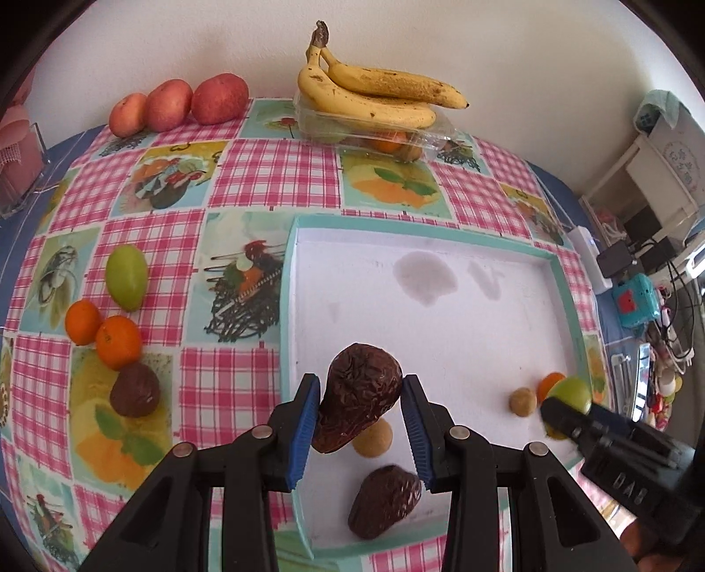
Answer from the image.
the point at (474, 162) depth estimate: 34.4 cm.
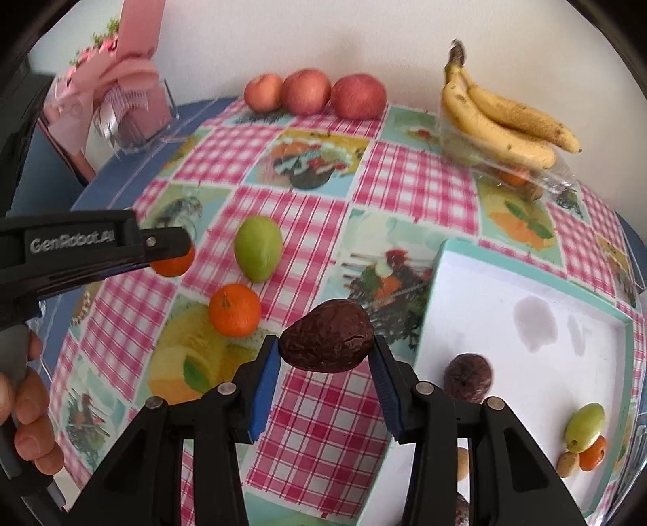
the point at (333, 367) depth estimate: 10.4 cm.
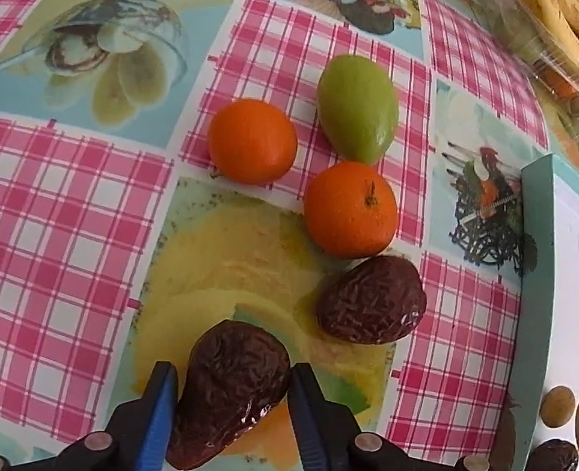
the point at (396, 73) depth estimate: 20.4 cm.
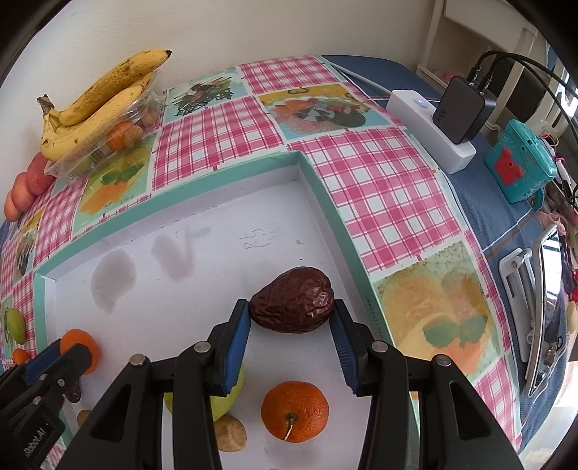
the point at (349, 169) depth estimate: 16.7 cm.
